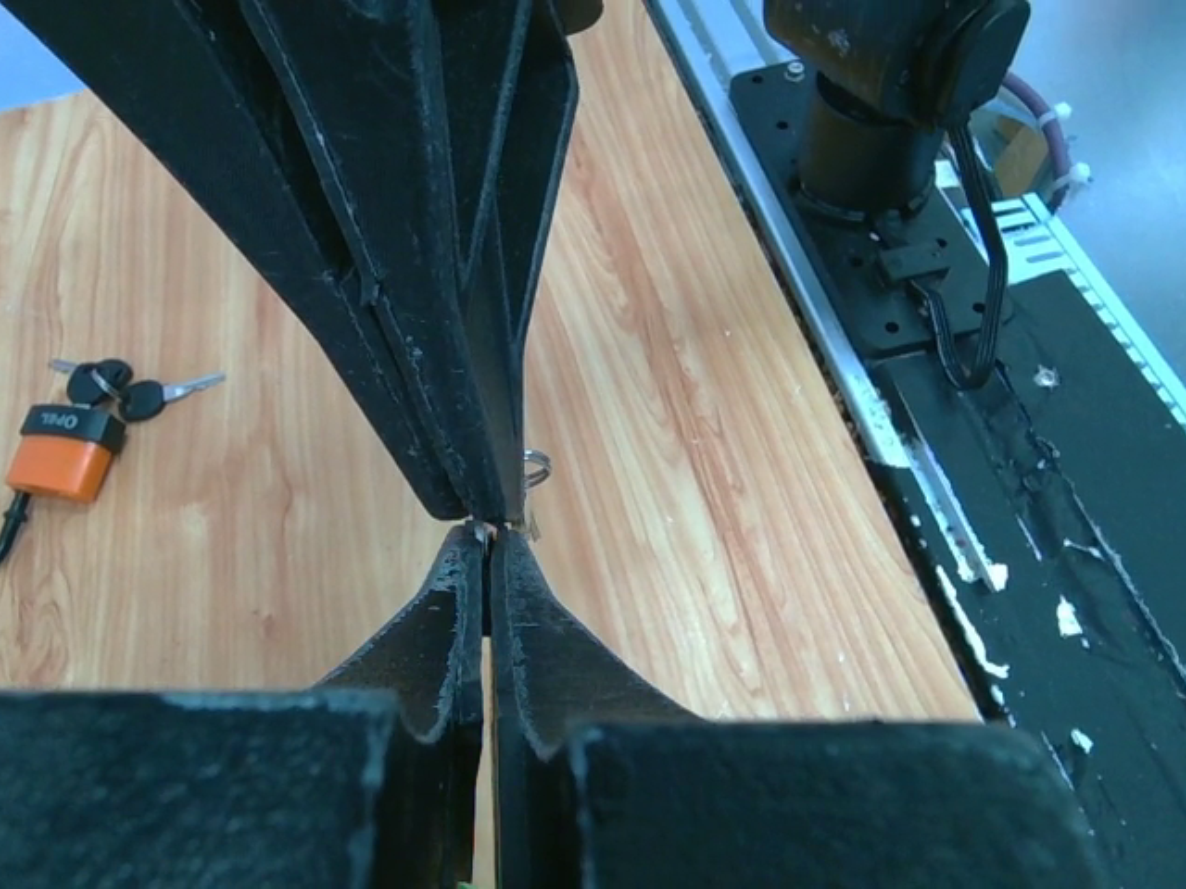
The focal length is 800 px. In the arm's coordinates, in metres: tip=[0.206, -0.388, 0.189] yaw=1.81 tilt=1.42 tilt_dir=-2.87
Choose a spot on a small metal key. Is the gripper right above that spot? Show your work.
Small metal key: pixel (495, 528)
Spot straight below the gripper: (490, 545)
Offset right in the picture ≈ 0.003 m
Offset up in the picture ≈ -0.004 m
Picture right, in the arm's axes = (cos(yaw), sin(yaw)) = (cos(1.81), sin(1.81)) = (-0.237, 0.972)
Picture up, in the arm's axes = (-sin(yaw), cos(yaw)) = (-0.972, -0.237)
Move = offset right × picture right + offset up × picture up = 0.003 × (-0.237, 0.972) + (-0.004) × (-0.972, -0.237) = (0.003, 0.004) m
Target = tip + move = (0.206, -0.388) + (0.003, 0.004) = (0.209, -0.384) m
Distance to move = √(0.003² + 0.004²) = 0.005 m
Lined up (within 0.02 m)? 0.005 < 0.02, so yes
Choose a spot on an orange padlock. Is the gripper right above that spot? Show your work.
Orange padlock: pixel (60, 454)
Spot straight below the gripper: (490, 545)
Offset right in the picture ≈ -0.235 m
Offset up in the picture ≈ 0.123 m
Picture right, in the arm's axes = (cos(yaw), sin(yaw)) = (cos(1.81), sin(1.81)) = (-0.237, 0.972)
Picture up, in the arm's axes = (-sin(yaw), cos(yaw)) = (-0.972, -0.237)
Move = offset right × picture right + offset up × picture up = -0.235 × (-0.237, 0.972) + 0.123 × (-0.972, -0.237) = (-0.064, -0.258) m
Target = tip + move = (0.206, -0.388) + (-0.064, -0.258) = (0.142, -0.646) m
Distance to move = √((-0.064)² + (-0.258)²) = 0.266 m
Lined up (within 0.02 m)? 0.266 ≥ 0.02, so no
